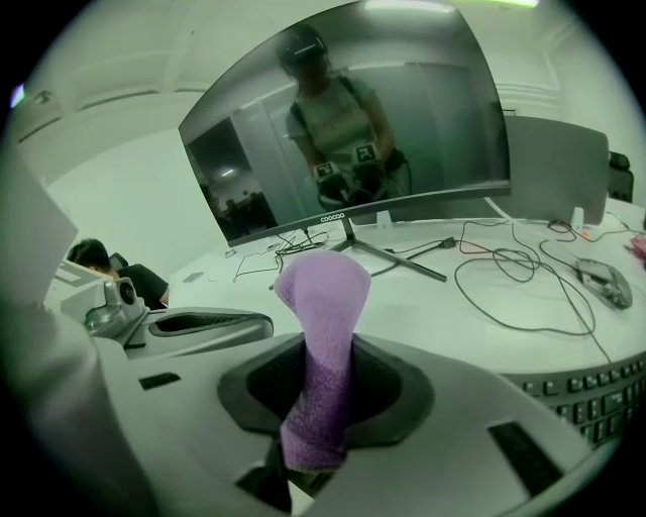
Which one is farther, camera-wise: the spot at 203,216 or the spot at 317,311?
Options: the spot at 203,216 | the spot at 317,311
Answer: the spot at 203,216
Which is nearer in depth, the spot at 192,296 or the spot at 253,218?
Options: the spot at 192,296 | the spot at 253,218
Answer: the spot at 253,218
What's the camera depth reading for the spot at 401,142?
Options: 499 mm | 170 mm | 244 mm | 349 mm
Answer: 170 mm
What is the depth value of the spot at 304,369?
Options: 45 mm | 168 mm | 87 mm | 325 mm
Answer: 87 mm
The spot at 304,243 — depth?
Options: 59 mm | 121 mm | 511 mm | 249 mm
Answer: 511 mm
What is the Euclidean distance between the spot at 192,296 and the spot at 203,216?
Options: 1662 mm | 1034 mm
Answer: 1662 mm
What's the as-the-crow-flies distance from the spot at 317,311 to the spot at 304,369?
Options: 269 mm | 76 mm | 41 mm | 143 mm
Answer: 41 mm
